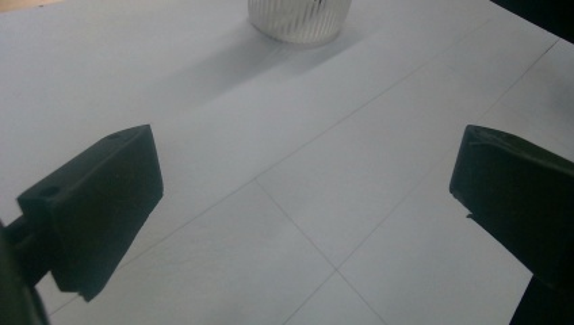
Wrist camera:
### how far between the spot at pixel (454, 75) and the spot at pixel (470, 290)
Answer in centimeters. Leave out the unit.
26.3

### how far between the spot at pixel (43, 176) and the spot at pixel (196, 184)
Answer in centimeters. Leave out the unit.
10.5

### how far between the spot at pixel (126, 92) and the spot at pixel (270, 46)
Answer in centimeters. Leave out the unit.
16.0

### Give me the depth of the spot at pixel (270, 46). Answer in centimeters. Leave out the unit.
33.4

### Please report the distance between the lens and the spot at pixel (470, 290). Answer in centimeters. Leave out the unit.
21.7

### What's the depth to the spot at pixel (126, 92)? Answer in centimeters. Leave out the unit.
26.4

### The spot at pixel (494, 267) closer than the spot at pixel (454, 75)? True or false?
true

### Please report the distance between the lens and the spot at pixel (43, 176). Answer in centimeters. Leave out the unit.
20.6

